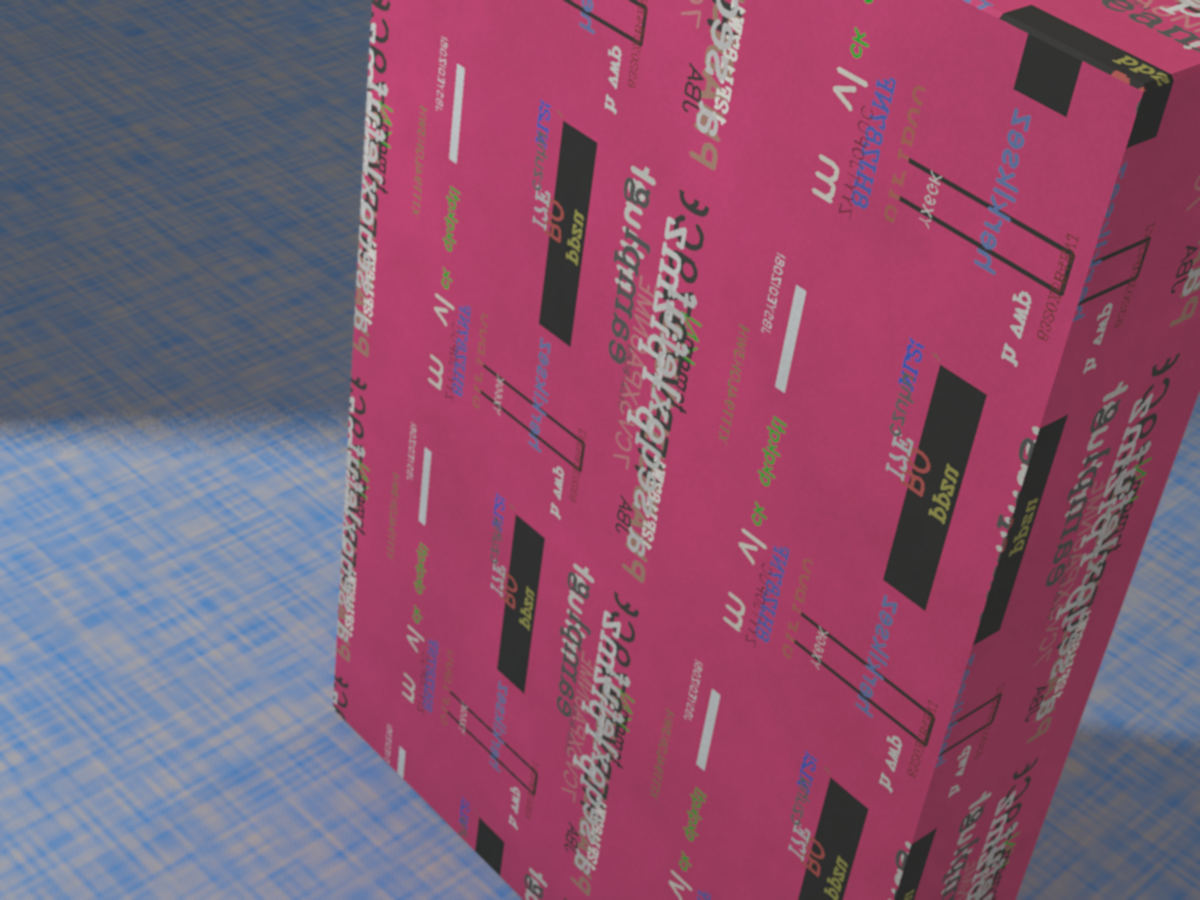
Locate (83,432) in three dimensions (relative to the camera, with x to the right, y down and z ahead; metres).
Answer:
(-0.173, -0.006, 0.666)

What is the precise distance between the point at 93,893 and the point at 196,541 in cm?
14.4

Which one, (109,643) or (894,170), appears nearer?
(894,170)

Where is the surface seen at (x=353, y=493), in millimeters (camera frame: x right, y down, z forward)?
(-65, 11, 525)

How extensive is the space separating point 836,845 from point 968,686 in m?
0.060

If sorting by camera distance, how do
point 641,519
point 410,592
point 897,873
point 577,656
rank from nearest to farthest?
point 897,873 → point 641,519 → point 577,656 → point 410,592

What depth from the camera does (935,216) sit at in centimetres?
34.0

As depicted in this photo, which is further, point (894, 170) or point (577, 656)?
point (577, 656)

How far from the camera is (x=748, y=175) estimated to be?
372 mm

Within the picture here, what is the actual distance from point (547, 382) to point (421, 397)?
53 mm

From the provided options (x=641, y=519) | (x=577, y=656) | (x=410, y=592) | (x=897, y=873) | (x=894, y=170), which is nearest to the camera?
(x=894, y=170)

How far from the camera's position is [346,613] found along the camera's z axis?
550 mm

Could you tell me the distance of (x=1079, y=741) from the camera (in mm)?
602

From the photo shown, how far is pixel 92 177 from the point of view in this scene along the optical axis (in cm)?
80.1

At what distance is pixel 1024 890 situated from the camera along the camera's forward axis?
0.551 meters

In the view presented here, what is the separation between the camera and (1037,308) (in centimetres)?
33.0

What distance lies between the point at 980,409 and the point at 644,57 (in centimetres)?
9.7

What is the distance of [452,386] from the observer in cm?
47.2

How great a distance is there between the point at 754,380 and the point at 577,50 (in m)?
0.075

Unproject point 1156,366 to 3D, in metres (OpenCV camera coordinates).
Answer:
(0.100, -0.015, 0.357)

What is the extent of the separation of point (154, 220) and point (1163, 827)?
1.447 feet

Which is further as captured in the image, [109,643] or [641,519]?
[109,643]

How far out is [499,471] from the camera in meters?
0.469
